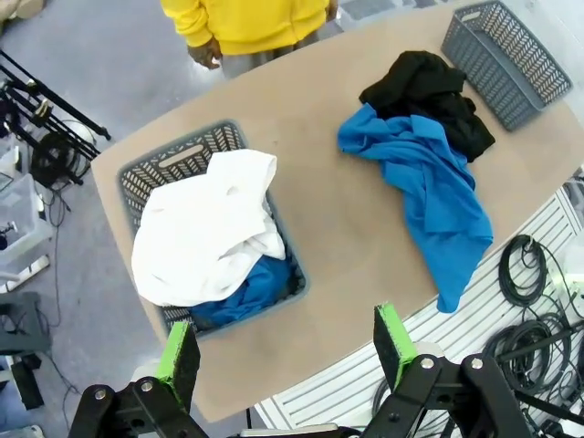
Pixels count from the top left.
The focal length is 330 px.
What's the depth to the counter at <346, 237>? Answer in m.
Depth: 0.592 m.
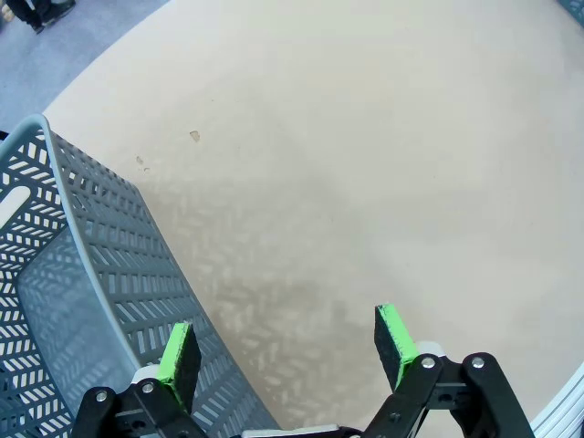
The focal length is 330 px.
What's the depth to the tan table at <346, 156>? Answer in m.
Depth: 0.262 m.
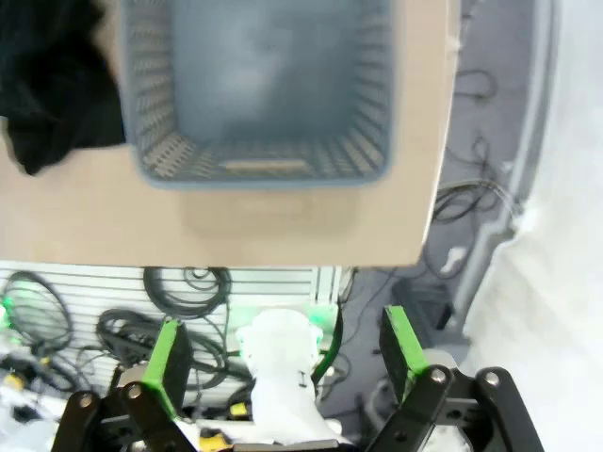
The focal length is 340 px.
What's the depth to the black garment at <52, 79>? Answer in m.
Depth: 0.266 m.
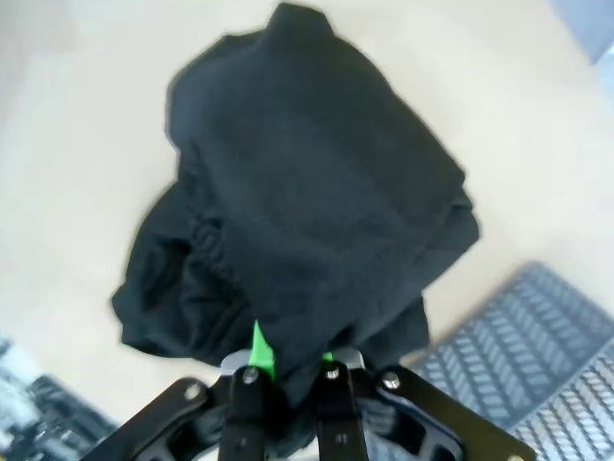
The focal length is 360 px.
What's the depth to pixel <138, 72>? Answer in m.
Depth: 0.219 m.
